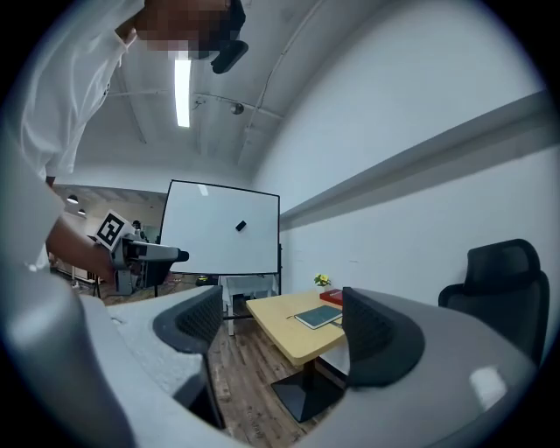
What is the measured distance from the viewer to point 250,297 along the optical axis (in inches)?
89.04

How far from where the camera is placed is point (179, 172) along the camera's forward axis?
2.500 m

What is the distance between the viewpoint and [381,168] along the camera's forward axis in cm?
58.4

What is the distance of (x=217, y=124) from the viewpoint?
2048mm

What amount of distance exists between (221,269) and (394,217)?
1.389m

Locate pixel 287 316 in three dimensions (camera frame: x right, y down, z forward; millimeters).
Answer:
(35, 467, 596)

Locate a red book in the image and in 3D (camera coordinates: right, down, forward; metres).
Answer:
(332, 297), at (0.324, 0.455, 0.729)

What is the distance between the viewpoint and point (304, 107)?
1265 millimetres

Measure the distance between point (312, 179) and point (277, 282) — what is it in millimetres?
1341

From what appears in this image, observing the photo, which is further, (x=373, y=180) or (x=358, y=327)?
(x=373, y=180)

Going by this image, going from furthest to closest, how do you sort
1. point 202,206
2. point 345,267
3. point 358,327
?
point 202,206
point 345,267
point 358,327

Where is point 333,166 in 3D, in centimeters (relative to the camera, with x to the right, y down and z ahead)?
(37.2, -40.5, 84.8)

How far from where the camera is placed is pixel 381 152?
1.770 ft

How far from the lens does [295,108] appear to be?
145.4 cm

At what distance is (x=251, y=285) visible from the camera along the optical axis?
5.002 feet

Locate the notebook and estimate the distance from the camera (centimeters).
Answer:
[316, 316], 55.0 centimeters

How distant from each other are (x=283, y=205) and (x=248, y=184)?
207.2cm

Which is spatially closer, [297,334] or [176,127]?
[297,334]

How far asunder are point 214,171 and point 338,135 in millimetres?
2949
